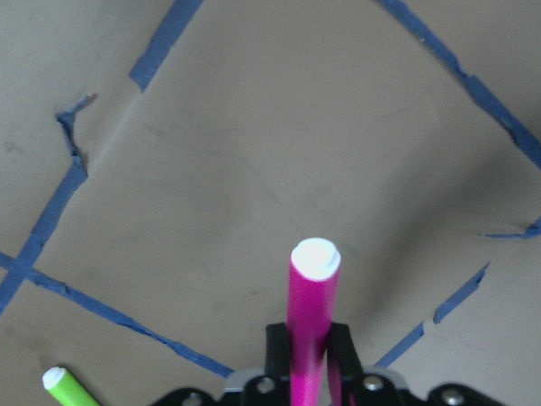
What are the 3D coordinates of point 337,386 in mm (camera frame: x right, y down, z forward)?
(22, 59, 135)

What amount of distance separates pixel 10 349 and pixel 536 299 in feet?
1.159

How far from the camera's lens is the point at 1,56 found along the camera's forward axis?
0.648ft

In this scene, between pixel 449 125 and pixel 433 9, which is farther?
pixel 449 125

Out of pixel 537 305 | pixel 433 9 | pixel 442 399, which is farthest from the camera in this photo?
pixel 537 305

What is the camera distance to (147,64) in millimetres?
202

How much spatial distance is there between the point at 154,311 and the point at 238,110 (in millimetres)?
142

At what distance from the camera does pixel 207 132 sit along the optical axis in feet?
0.718

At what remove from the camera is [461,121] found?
0.730 ft

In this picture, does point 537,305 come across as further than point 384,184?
Yes

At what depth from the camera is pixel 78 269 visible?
25.2cm

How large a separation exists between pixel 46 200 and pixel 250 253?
4.64 inches

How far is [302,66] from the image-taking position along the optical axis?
20.6 centimetres

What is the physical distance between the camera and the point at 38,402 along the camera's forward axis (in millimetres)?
299

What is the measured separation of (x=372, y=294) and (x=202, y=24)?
0.190 m

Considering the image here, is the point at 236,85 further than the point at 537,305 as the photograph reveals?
No

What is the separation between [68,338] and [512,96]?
0.995 ft

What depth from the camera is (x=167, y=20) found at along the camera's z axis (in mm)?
194

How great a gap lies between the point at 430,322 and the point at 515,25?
0.190 m

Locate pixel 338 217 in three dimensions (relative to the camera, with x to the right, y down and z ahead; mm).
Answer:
(40, 9, 245)

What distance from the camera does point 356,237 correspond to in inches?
9.92

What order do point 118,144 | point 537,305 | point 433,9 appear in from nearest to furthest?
point 433,9 → point 118,144 → point 537,305

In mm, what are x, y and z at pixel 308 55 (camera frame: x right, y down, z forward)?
(19, -73, 204)
